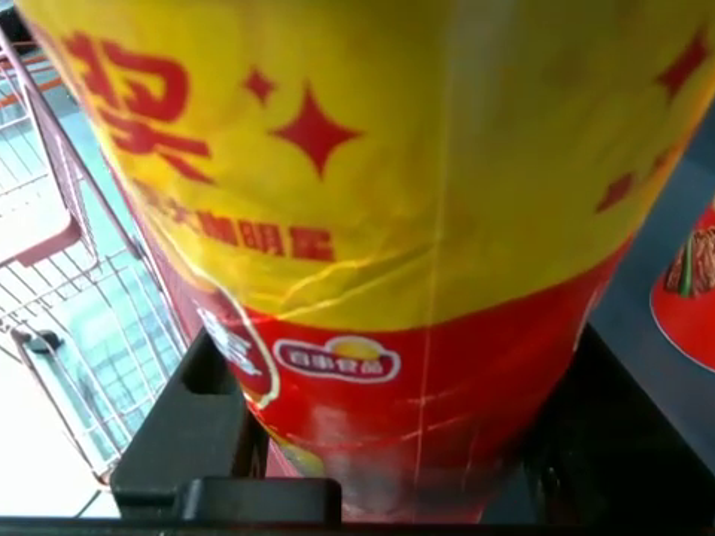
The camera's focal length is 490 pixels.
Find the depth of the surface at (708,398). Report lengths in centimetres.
From the viewpoint of this photo, the surface at (708,398) is 20.9 cm away.
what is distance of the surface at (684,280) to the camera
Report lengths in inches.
Relative to the camera, the surface at (684,280) sits at a depth of 8.3 in.
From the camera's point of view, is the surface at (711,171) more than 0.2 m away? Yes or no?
Yes.
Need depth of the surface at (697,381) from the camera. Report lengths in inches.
Along the camera's viewing axis, the surface at (697,381) is 8.4 in out.
